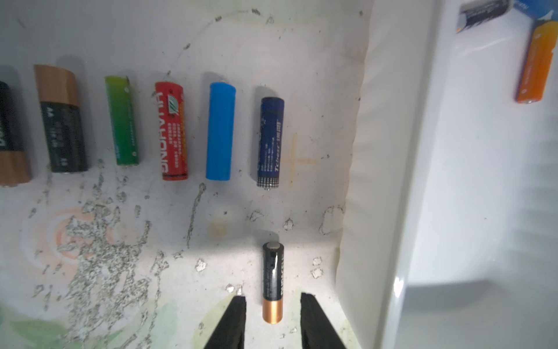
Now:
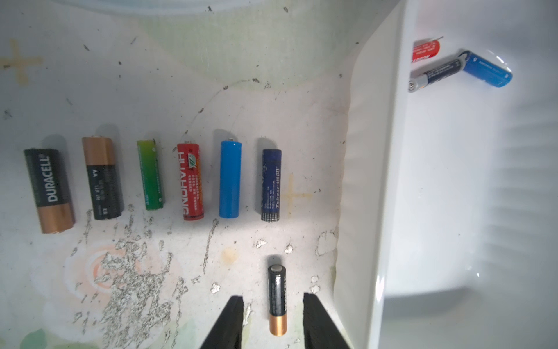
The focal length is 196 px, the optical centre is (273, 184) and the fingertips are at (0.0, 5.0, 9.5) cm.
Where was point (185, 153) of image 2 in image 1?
[164, 94]
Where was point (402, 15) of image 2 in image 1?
out of view
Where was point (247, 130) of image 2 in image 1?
[244, 76]
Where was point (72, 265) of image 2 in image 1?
[30, 229]
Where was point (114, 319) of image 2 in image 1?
[82, 295]
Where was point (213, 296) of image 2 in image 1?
[198, 275]
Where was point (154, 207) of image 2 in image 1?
[127, 162]
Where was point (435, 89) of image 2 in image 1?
[474, 35]
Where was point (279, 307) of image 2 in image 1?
[274, 290]
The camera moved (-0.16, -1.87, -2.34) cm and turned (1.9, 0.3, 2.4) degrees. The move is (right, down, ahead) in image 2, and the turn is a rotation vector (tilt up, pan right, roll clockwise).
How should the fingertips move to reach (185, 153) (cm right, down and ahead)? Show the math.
Match in image 1: (164, 94)
Lens distortion: small
With the camera's turn undone = (164, 94) rotated by (-1.9, -0.3, -2.4) degrees = (161, 106)
Parallax in y = 106 − 153 = -47 px
Pixels from centre = 106 − 184 = -78 px
Depth = (focal length × move down − pixels from centre × move ahead) ÷ parallax = (196 × (-1.87) − (-78) × (-2.34)) ÷ (-47) = (-366.52 − 182.52) ÷ (-47) = -549.04 ÷ (-47) = 11.7 cm
Right of the camera ≈ -5.3 cm
Down from the camera ≈ -1.7 cm
From the fingertips = (right, down, depth) − fingertips = (-5.3, -1.7, 11.7) − (0.0, 5.0, 9.5) = (-5.3, -6.7, 2.2) cm
If I closed now, would that point be between the fingertips? no
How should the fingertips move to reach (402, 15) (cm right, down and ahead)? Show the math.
Match in image 1: out of view, so can't triangulate
Depth by eye ≈ 8.0 cm
Right of the camera ≈ 5.3 cm
Down from the camera ≈ -6.4 cm
From the fingertips = (right, down, depth) − fingertips = (5.3, -6.4, 8.0) − (0.0, 5.0, 9.5) = (5.3, -11.4, -1.5) cm
If I closed now, would that point be between the fingertips? no
